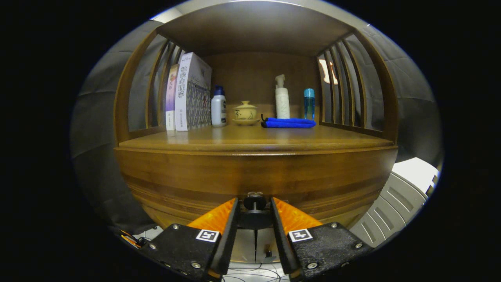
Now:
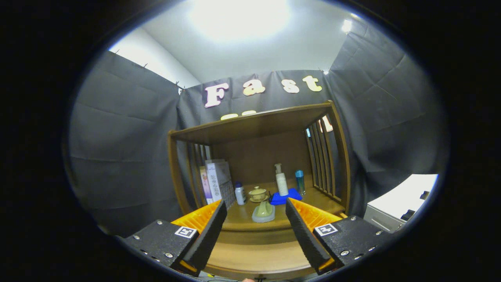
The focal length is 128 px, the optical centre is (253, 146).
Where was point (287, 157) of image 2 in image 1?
[292, 79]
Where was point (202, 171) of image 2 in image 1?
[172, 71]
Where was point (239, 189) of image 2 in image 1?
[219, 98]
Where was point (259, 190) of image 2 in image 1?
[249, 106]
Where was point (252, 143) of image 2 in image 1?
[249, 56]
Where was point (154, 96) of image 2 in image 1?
out of view
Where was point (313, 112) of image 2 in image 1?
[336, 26]
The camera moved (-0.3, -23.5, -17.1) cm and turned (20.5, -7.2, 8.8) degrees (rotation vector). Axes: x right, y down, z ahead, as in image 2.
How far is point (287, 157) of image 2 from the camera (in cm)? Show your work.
Same point in image 1: (292, 79)
Lens distortion: too large to triangulate
Estimated depth ≈ 66.3 cm
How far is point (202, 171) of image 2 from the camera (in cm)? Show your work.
Same point in image 1: (172, 71)
Lens distortion: too large to triangulate
Estimated depth ≈ 51.9 cm
